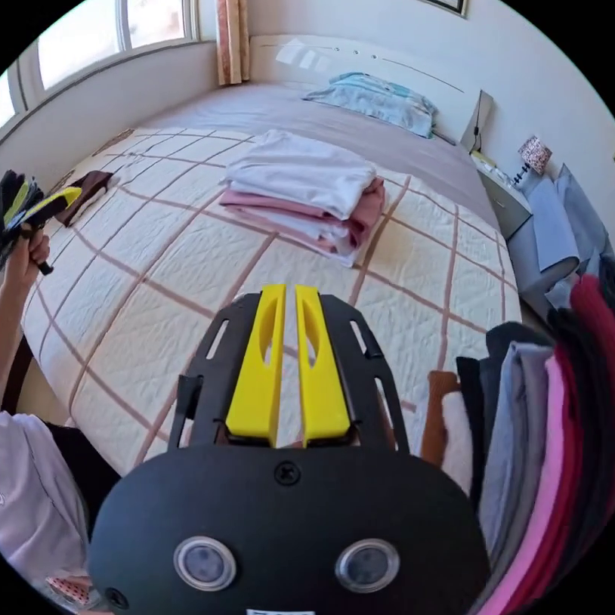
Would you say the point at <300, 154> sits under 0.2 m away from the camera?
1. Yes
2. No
2
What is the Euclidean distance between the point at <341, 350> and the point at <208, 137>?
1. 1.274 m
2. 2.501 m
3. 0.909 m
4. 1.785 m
3
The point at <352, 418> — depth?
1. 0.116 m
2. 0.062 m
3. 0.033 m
2
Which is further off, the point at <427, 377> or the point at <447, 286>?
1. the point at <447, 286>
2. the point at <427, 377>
1
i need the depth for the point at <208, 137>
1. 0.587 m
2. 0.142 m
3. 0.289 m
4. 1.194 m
1
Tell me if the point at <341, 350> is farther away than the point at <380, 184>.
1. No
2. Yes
1
